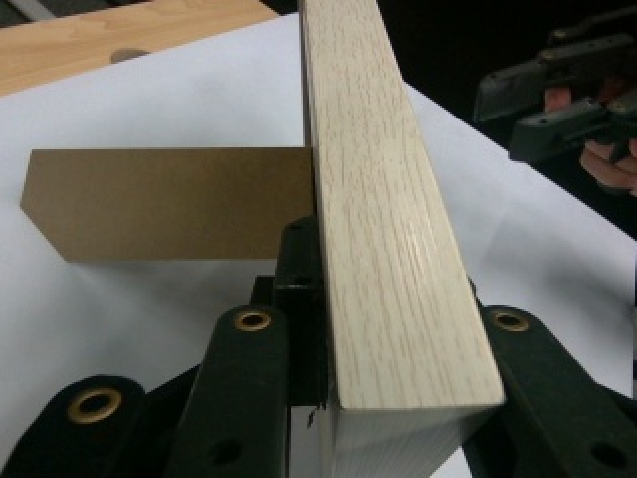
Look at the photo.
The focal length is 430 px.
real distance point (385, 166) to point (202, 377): 5.3 cm.
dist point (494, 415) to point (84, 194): 20.7 cm.
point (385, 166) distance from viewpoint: 8.7 cm.
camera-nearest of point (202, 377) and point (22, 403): Point (202, 377).
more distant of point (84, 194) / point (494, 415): Point (84, 194).
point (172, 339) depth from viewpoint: 23.3 cm.
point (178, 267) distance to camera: 26.0 cm.
